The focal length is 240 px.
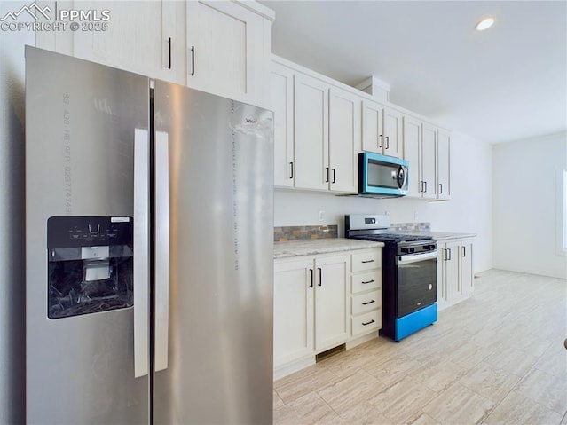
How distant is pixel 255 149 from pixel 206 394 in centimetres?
114

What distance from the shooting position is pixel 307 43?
2.20m

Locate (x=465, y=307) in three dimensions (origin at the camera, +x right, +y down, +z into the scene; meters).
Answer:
(2.40, 1.26, 3.18)

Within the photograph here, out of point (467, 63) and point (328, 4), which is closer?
point (328, 4)

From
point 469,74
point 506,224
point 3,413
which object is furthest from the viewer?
point 506,224

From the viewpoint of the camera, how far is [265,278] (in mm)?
1225

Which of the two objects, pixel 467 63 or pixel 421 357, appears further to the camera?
pixel 467 63

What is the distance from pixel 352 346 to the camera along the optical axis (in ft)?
7.32

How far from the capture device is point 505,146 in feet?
17.1

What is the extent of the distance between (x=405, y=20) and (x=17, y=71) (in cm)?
247

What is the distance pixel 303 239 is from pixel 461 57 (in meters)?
2.42

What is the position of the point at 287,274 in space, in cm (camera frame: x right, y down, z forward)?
(3, 46, 176)

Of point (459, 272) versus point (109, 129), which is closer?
point (109, 129)

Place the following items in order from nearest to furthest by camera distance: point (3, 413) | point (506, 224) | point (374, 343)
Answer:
point (3, 413), point (374, 343), point (506, 224)

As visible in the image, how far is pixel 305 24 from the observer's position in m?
1.98

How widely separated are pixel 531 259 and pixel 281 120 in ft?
19.7

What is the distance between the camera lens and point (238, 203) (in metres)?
1.14

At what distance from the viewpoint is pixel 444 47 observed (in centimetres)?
226

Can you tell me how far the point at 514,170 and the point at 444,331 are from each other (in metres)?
4.58

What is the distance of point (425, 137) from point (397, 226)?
1278 millimetres

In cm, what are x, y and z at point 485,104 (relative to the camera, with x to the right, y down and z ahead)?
(288, -154, 342)

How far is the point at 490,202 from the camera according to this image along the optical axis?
5379 mm

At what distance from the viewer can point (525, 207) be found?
194 inches
